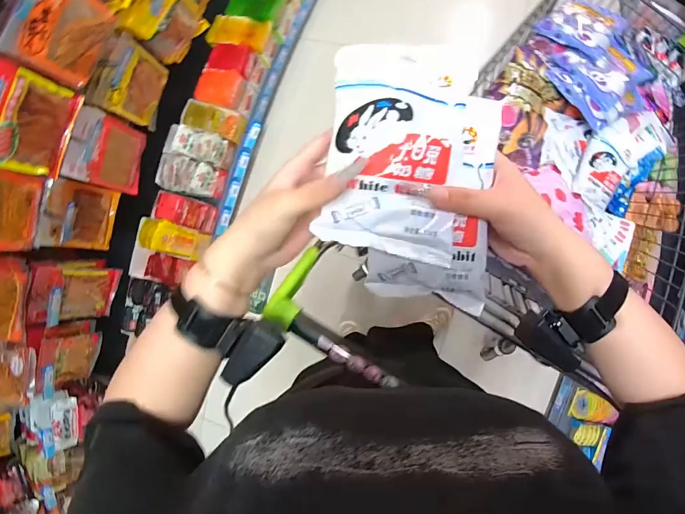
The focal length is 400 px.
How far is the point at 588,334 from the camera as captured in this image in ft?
0.948

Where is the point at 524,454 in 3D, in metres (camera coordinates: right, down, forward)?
(0.117, 0.131, 0.219)

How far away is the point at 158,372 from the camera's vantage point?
1.005 ft

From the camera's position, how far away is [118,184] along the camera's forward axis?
973 mm

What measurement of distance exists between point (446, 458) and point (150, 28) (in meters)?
1.114

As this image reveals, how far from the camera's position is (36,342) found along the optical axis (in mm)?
788

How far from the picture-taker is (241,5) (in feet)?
3.968

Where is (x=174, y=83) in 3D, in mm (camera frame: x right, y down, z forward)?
(-572, -574, 1165)

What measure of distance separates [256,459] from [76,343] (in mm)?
1010

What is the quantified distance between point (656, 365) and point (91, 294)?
128.0 cm

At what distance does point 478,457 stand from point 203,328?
0.773 ft

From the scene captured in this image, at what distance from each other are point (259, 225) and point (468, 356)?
116.4 cm

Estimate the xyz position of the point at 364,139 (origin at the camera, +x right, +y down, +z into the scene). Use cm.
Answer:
(1.7, -9.1, 30.1)

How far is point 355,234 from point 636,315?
0.252m

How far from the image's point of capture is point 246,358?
0.330m

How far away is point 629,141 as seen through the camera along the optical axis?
631 millimetres

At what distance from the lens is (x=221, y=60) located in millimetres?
1201

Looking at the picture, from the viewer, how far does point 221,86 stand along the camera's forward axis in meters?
1.212
